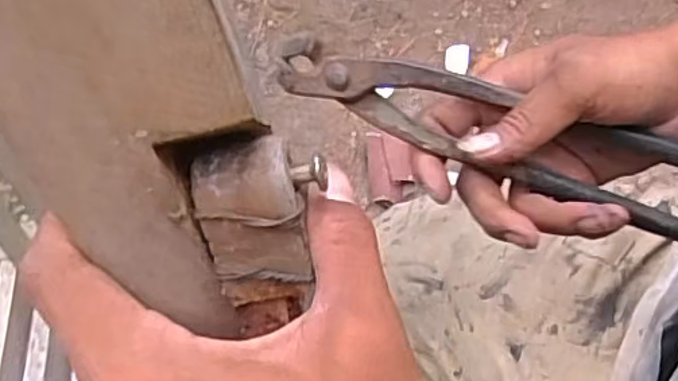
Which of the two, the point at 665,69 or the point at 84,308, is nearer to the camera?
the point at 84,308

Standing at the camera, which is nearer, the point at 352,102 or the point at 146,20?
the point at 146,20

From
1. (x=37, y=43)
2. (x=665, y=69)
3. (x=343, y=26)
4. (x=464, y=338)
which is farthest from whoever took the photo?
(x=343, y=26)

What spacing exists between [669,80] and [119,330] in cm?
25.9

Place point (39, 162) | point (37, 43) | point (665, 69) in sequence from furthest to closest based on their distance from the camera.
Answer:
point (665, 69), point (39, 162), point (37, 43)

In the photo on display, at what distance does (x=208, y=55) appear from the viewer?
7.75 inches

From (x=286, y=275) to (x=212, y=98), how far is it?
59 mm

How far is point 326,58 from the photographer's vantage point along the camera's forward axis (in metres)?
0.358

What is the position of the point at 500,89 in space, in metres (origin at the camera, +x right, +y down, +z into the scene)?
(0.077, -0.048, 0.354)

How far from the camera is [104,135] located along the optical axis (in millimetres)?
207

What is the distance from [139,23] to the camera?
190 mm

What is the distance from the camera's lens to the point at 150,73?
7.78 inches

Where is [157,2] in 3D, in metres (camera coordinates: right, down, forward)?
(-0.041, -0.043, 0.187)

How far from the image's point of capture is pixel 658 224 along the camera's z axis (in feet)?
1.169

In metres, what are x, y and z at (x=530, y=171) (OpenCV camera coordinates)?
(0.094, -0.009, 0.361)

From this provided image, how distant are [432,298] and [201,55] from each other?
0.463 m

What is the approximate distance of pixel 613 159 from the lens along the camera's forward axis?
376mm

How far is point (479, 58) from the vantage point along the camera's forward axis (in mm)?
1074

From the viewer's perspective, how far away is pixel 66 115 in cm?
20.2

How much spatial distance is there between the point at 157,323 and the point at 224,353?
20mm

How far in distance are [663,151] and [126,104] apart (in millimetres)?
260

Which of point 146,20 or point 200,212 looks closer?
point 146,20

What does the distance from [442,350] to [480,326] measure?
4.3 cm
